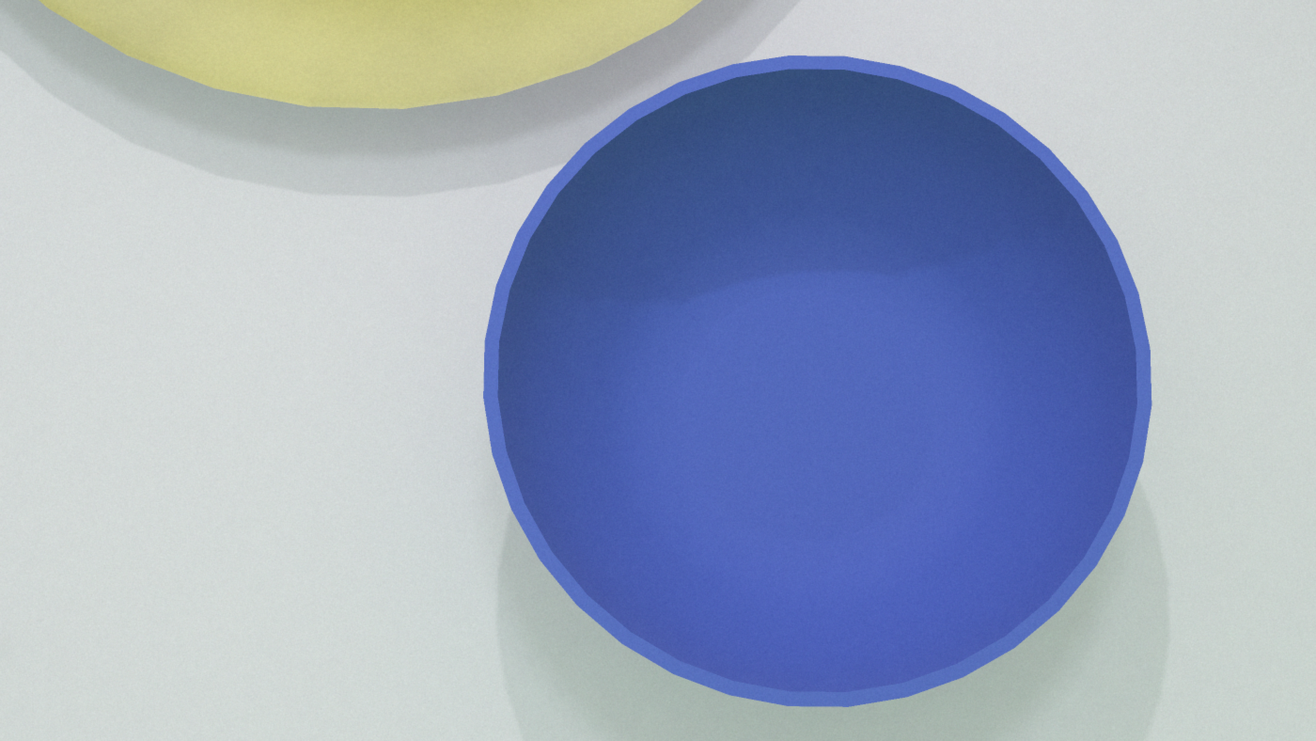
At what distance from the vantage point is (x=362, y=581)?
64.7 centimetres

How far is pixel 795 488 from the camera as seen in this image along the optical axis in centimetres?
64.8

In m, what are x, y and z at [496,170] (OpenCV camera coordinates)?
(-0.036, -0.045, 0.668)

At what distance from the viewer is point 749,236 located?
656 millimetres

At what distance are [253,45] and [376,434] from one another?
90 millimetres

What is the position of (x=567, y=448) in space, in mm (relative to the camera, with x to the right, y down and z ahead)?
(-19, 17, 633)

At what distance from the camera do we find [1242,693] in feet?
2.108

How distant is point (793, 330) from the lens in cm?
65.6

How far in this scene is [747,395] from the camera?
652mm

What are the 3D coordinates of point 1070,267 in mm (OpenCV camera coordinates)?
(88, -22, 631)

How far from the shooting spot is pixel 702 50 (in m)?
0.675

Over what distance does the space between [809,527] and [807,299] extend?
2.01 inches

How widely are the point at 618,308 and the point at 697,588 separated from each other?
64 millimetres

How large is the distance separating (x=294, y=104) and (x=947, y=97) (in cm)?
15.0

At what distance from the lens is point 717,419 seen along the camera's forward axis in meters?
0.651

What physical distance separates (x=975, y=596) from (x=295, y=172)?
179mm

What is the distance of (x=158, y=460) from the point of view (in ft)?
2.141

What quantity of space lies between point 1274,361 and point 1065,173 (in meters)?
0.074
